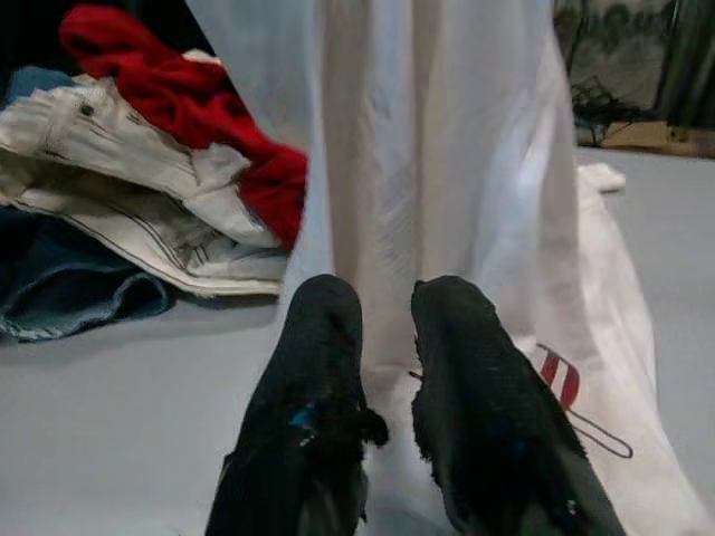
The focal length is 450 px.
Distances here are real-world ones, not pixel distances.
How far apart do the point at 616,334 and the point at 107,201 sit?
361 mm

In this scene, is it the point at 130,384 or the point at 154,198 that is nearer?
the point at 130,384

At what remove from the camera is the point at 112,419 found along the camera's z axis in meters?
0.24

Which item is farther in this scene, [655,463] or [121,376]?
[121,376]

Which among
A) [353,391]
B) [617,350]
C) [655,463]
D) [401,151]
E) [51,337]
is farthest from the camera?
[51,337]

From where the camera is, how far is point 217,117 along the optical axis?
1.164ft

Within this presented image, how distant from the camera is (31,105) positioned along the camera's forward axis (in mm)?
288

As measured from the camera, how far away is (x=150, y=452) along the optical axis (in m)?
0.23

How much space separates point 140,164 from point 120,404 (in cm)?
16.6

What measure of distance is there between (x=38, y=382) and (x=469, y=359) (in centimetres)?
29.9

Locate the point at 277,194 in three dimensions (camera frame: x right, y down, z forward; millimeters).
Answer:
(-59, -57, 341)

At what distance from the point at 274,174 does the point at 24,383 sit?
0.21 meters

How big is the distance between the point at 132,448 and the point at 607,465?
0.741ft

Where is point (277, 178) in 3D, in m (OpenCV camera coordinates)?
(-0.060, -0.071, 0.348)

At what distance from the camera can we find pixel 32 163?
0.35m

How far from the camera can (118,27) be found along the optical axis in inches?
13.53

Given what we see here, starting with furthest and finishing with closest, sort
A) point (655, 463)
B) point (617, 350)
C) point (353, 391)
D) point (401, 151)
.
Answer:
point (617, 350)
point (655, 463)
point (401, 151)
point (353, 391)

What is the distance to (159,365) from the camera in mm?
280

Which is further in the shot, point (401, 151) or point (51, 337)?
point (51, 337)

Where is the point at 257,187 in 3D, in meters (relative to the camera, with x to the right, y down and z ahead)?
(-0.076, -0.065, 0.351)

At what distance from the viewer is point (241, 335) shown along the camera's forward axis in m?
0.30

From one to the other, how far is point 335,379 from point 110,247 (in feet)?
1.01

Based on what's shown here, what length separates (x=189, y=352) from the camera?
0.948ft
